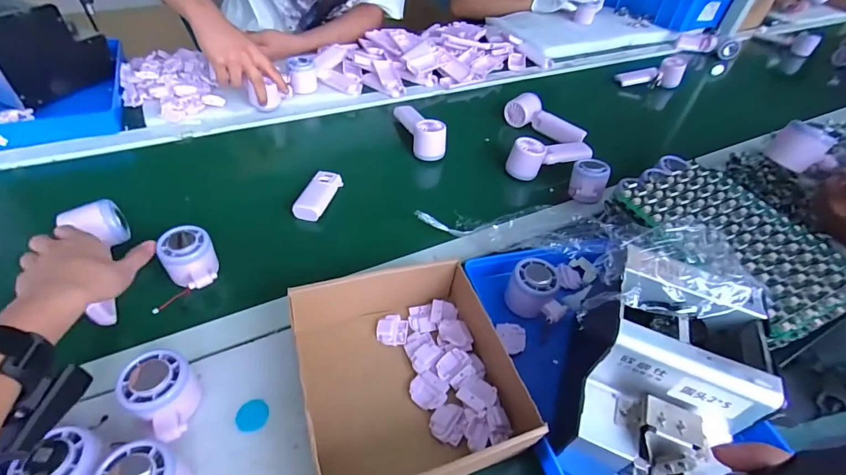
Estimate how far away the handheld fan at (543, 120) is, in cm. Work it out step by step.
Opposite edges: (505, 105), (586, 132)
True size ≈ 17.0 cm
Size in the image = √((586 - 505)² + (132 - 105)²) = 85 px
Focal length ≈ 410 px
Depth = focal length · true size / size in the image = 410 · 17.0 / 85 = 82.0 cm
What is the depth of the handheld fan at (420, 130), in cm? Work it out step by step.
Opposite edges: (407, 105), (435, 161)
True size ≈ 11.6 cm
Size in the image = √((435 - 407)² + (161 - 105)²) = 63 px
Depth = focal length · true size / size in the image = 410 · 11.6 / 63 = 75.5 cm
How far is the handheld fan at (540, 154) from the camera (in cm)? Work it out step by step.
Opposite edges: (511, 149), (592, 157)
True size ≈ 14.2 cm
Size in the image = √((592 - 511)² + (157 - 149)²) = 81 px
Depth = focal length · true size / size in the image = 410 · 14.2 / 81 = 71.9 cm
